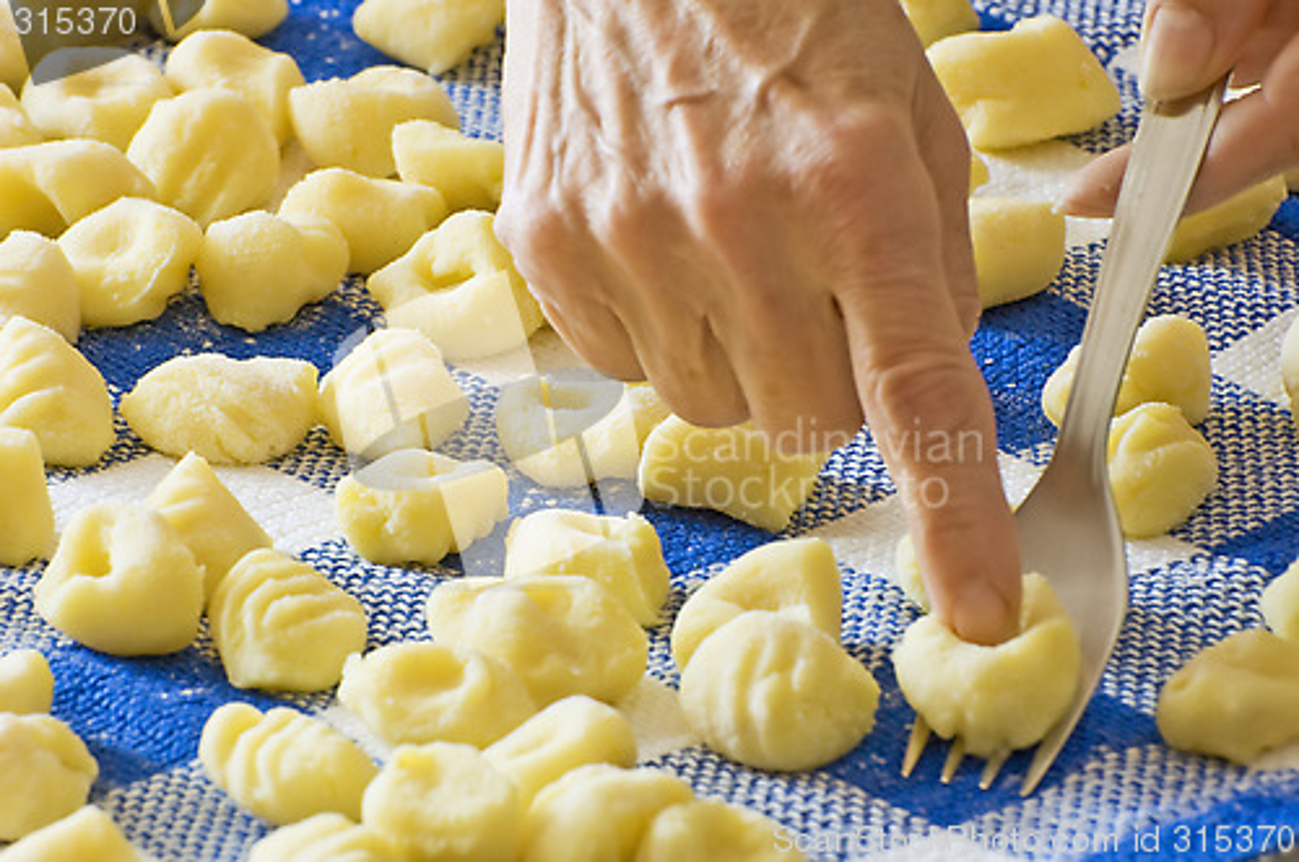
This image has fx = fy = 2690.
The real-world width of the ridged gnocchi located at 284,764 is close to 0.018 m.
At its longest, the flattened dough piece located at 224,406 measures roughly 0.037 m.
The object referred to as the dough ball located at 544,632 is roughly 0.037 m long.
